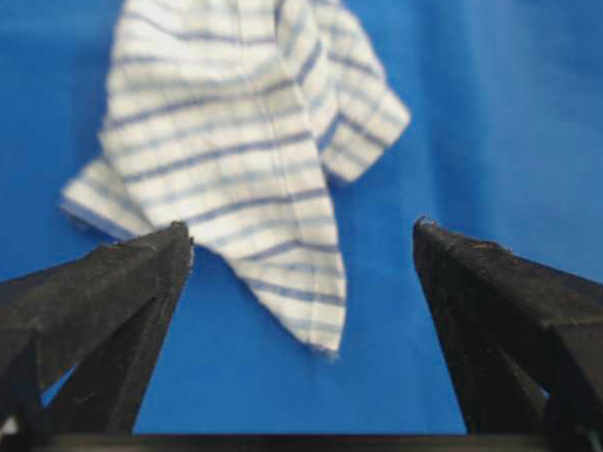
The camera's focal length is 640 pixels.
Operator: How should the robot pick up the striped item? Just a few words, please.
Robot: Pinch a fold and lift gently.
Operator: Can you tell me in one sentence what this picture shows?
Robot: A crumpled white cloth with blue-grey stripes lies on a blue surface, with two dark gripper fingers reaching in from the lower corners.
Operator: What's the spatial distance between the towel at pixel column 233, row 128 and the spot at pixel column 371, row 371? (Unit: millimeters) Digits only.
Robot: 149
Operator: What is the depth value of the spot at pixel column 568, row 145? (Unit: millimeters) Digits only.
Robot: 370
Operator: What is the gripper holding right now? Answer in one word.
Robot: Nothing
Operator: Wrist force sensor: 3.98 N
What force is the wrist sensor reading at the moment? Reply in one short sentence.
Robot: The wrist force sensor reads 3.98 N.
